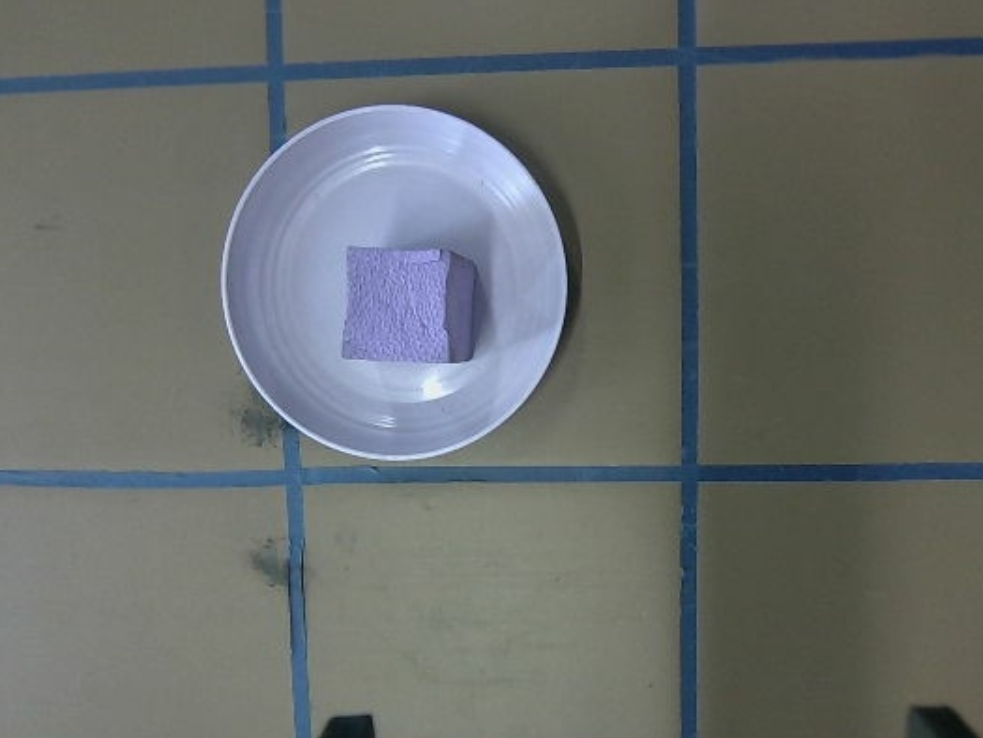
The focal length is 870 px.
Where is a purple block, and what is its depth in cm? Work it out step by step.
Position in the image: (409, 313)
Endpoints: (349, 302), (472, 307)
Apparent size = sqrt((472 - 349)**2 + (307 - 302)**2) = 123 px
Actual size ~ 6.7 cm
Distance = focal length * actual size / apparent size = 870 * 6.7 / 123 = 47.4 cm
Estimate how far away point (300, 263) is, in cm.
51.6
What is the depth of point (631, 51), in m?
0.496
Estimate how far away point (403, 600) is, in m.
0.536
